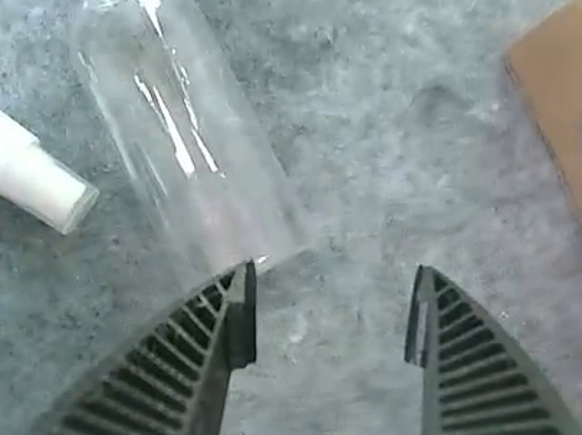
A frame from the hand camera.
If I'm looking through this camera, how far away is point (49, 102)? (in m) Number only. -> 0.215
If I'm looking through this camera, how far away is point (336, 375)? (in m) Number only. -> 0.211
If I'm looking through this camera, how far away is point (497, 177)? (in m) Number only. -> 0.225
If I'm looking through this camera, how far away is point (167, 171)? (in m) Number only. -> 0.215
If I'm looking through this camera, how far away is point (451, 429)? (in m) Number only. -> 0.092
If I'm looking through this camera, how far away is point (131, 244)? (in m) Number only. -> 0.211
